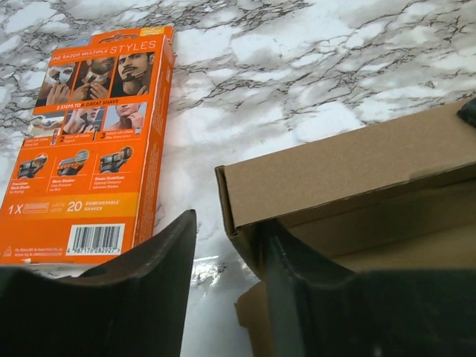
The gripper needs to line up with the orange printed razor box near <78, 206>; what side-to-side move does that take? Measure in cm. Left by 9.4 cm
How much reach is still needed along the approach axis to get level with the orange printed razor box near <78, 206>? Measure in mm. Roughly 22 mm
